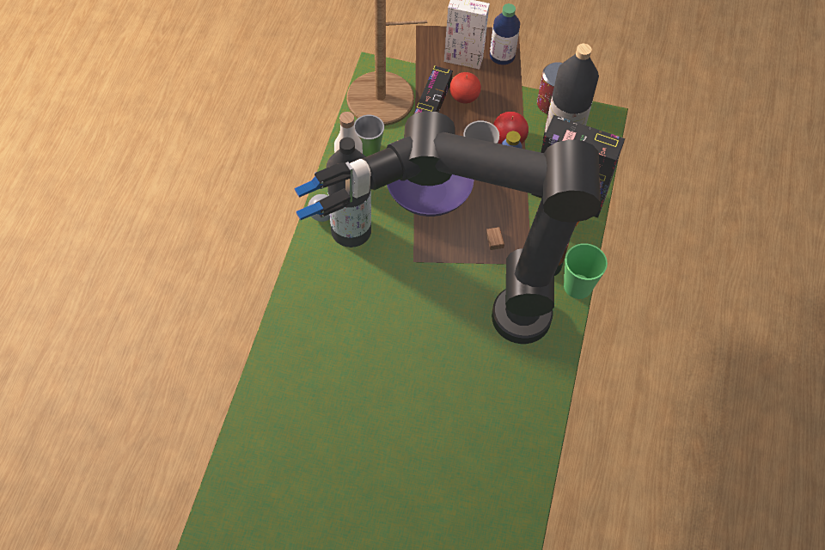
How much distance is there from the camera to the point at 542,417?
207.7cm

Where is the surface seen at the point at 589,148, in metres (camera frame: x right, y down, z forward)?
(0.295, -0.211, 1.741)

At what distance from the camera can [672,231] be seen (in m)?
3.327

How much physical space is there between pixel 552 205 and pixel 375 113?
81.1 cm

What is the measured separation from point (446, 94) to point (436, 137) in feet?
1.976

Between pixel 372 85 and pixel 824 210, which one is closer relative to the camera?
pixel 372 85

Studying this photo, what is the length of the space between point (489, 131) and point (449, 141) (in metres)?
0.476

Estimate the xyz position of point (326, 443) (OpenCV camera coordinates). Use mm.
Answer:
(-168, 327, 2039)

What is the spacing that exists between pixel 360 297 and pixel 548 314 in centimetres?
39.4

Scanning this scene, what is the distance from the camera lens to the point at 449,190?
7.666 feet

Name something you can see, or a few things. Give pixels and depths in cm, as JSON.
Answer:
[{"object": "box", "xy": [466, 33], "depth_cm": 242.7}]

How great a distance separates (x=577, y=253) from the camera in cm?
218.0

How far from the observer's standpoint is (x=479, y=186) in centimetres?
235.1

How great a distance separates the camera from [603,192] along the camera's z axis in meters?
2.234

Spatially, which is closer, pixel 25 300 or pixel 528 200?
pixel 528 200

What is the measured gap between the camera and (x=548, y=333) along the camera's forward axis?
2.170 meters

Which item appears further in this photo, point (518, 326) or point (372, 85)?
point (372, 85)

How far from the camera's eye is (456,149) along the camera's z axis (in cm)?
186.6
